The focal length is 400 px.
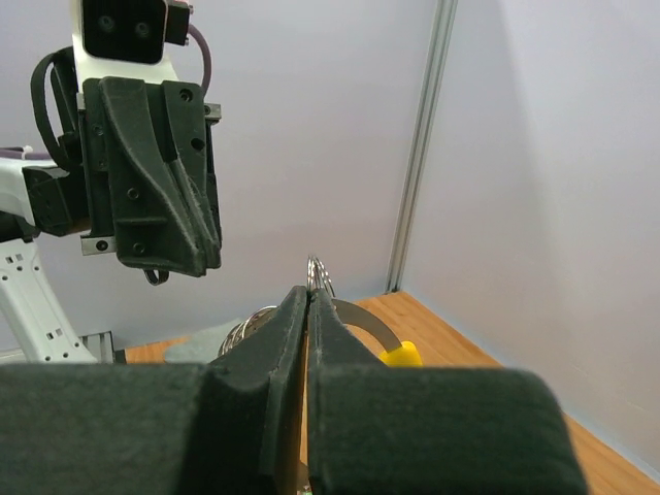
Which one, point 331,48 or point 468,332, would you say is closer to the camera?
point 331,48

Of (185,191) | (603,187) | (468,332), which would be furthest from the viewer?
(468,332)

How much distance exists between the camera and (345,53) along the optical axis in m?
0.83

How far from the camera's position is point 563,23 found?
687 millimetres

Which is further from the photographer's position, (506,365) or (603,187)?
(506,365)

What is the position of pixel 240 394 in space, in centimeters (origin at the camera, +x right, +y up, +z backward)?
(-0.9, -1.6, -4.3)

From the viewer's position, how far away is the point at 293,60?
0.78 meters

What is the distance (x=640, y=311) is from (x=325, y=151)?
2.140 feet

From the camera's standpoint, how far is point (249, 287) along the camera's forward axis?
3.089ft

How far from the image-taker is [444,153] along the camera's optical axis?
95.4cm

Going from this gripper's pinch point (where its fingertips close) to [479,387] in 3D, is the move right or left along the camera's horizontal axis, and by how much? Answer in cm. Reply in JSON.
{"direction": "right", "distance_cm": 1.9}

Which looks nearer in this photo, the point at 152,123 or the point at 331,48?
the point at 152,123

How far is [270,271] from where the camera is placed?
0.95m

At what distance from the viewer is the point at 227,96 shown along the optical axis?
750 millimetres

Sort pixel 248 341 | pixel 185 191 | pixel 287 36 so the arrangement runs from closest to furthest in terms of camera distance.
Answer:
pixel 248 341 < pixel 185 191 < pixel 287 36

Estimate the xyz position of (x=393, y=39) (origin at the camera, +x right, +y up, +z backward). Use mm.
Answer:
(144, 445, -865)

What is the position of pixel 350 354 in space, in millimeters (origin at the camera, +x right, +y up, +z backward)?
(5, -23, -85)

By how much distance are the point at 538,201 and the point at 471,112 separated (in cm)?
24.8

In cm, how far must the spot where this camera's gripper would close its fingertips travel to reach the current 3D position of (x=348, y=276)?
93.5

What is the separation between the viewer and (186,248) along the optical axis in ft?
0.58

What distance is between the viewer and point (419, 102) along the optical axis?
38.06 inches

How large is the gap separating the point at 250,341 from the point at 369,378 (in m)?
0.06

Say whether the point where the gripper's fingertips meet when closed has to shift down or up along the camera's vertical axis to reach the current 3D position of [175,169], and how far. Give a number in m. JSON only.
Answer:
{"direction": "up", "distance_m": 0.058}

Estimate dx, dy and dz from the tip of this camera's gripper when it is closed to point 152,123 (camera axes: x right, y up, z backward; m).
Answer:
(-0.085, 0.083, -0.060)

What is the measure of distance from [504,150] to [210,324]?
74.6 centimetres

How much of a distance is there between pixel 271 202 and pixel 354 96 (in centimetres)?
29.5

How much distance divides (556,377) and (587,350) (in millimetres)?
91
